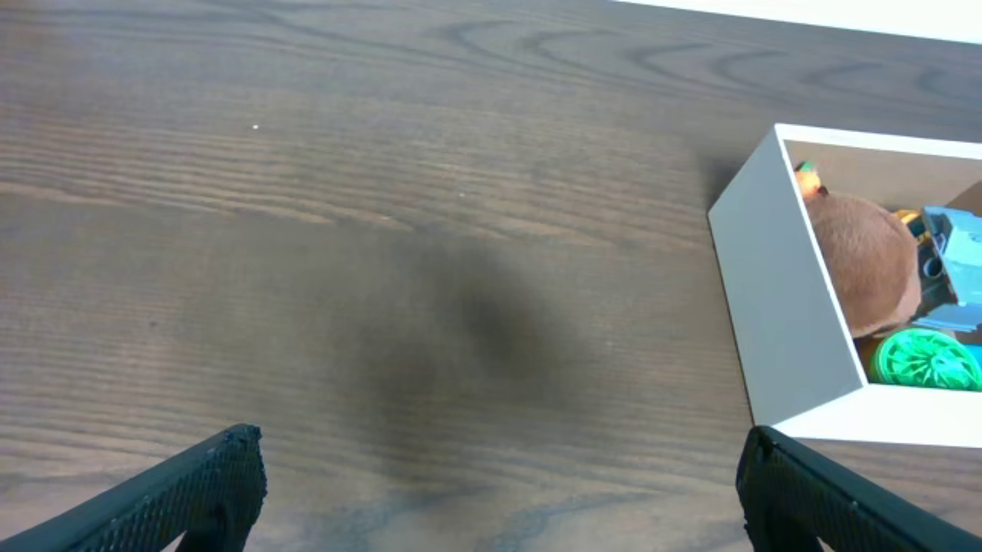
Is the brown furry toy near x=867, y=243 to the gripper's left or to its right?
right

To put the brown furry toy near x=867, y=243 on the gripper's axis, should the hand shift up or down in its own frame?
down

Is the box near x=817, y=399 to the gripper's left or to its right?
right

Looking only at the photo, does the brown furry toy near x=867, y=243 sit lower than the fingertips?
no

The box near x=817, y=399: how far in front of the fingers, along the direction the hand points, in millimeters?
roughly 146 mm

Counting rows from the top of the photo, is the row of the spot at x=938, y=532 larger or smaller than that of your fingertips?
larger

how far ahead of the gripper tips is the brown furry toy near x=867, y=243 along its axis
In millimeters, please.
roughly 216 mm

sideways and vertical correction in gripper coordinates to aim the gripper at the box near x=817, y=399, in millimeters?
179 mm to the right, then 110 mm down

